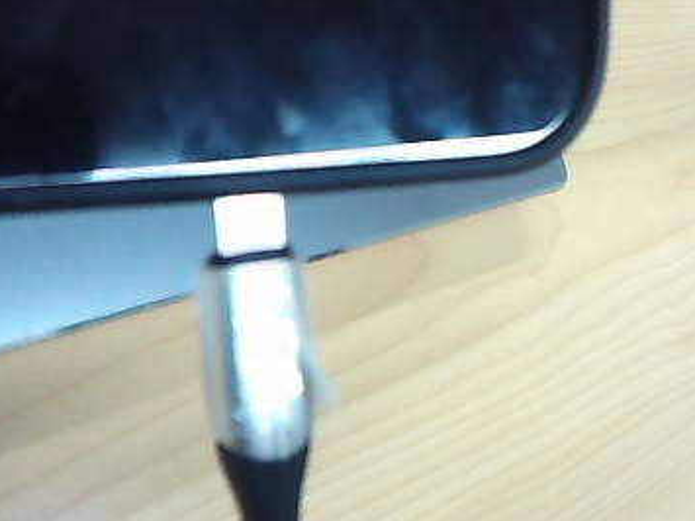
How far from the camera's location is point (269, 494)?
0.273ft

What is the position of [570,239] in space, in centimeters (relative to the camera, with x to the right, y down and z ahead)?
(7.4, -0.7, 29.2)

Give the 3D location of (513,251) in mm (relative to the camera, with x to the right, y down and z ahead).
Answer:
(51, -3, 271)

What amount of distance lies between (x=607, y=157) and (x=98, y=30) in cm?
27.6

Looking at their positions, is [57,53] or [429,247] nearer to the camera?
[57,53]

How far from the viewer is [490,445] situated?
0.245 meters

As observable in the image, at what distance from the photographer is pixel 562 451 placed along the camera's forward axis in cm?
26.3

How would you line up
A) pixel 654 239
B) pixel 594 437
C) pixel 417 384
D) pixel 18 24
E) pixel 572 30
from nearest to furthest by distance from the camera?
pixel 18 24 < pixel 572 30 < pixel 417 384 < pixel 594 437 < pixel 654 239

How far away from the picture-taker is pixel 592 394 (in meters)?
0.279

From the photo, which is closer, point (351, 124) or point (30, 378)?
point (351, 124)

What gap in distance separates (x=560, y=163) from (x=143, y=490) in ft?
0.498

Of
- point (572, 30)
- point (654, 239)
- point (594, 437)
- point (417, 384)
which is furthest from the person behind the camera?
point (654, 239)

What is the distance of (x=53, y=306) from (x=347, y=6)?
97mm

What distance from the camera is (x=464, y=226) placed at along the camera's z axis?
260mm

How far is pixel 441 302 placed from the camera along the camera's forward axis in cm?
24.6

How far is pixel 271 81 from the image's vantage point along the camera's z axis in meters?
0.075

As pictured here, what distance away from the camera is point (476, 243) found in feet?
0.857

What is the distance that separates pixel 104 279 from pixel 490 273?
0.432 ft

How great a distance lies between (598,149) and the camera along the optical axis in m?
0.316

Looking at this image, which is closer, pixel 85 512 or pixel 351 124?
pixel 351 124

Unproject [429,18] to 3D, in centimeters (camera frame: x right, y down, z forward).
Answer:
(0.8, -2.3, 8.3)

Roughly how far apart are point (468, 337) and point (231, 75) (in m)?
0.185
